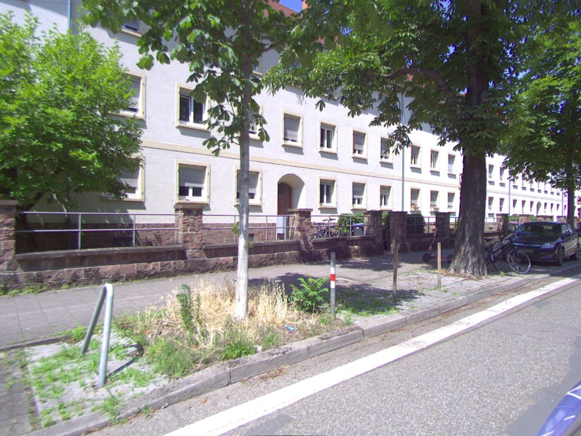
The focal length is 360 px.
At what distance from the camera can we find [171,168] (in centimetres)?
1433

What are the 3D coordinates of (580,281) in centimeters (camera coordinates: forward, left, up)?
(859, -687, -144)

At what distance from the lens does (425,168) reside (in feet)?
87.4

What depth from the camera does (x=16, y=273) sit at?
6.31 metres

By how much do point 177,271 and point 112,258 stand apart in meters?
1.42

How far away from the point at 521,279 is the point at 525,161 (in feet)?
40.2

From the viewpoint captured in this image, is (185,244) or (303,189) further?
(303,189)

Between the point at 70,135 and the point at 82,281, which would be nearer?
the point at 82,281

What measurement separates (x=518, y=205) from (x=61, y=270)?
43.4 metres

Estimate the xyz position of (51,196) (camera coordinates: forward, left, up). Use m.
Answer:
(11.54, 7.68, 0.67)

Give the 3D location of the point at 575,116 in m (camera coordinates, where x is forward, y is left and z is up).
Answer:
(15.65, -12.36, 4.24)

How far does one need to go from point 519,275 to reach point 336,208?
12.5 m

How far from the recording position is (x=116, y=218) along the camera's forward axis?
13.1 m

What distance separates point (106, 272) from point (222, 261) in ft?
8.62

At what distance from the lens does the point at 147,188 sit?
1374 centimetres

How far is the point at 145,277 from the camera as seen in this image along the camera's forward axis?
778 cm

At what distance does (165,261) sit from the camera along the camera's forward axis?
8.09 metres

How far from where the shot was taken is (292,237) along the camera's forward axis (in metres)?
11.0

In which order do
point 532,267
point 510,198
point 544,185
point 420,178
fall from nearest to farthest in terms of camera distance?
point 532,267
point 420,178
point 510,198
point 544,185

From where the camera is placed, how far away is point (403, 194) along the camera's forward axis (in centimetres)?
2478

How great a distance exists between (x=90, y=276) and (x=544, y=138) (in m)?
17.2

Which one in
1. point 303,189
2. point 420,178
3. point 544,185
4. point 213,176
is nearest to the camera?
point 213,176
